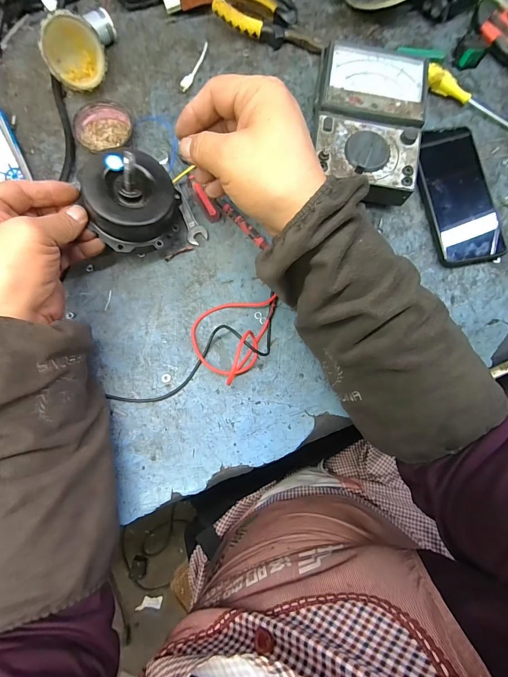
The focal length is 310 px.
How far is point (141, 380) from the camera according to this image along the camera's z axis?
1.050 feet

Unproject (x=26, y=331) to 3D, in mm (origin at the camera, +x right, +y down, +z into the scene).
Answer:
(-159, -5, 218)

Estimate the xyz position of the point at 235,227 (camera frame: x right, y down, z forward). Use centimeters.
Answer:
(-2.0, -12.3, 35.2)

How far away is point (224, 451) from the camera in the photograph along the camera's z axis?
12.15 inches

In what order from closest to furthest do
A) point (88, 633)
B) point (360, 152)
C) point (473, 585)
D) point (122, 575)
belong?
1. point (473, 585)
2. point (88, 633)
3. point (360, 152)
4. point (122, 575)

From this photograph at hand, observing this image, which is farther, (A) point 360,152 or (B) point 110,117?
(B) point 110,117

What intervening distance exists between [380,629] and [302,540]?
14.3 cm

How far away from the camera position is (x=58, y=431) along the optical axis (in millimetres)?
239

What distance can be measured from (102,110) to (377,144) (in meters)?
0.306

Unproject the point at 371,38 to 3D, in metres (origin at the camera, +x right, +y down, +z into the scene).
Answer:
(0.150, -0.381, 0.408)

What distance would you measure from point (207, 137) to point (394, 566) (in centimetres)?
36.6

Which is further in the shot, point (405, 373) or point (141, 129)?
point (141, 129)

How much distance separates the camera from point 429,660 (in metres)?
0.181

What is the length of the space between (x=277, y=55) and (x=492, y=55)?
27.4 cm

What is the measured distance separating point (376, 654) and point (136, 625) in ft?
3.735

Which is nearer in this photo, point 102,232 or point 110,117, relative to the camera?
point 102,232

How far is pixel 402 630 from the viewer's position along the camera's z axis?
0.201 meters

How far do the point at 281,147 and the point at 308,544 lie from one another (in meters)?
0.375

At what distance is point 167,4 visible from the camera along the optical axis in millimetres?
385

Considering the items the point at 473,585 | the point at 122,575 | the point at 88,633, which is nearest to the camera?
the point at 473,585

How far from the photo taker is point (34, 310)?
0.791 ft

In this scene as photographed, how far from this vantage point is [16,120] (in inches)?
14.31

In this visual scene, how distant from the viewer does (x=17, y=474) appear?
0.222 metres
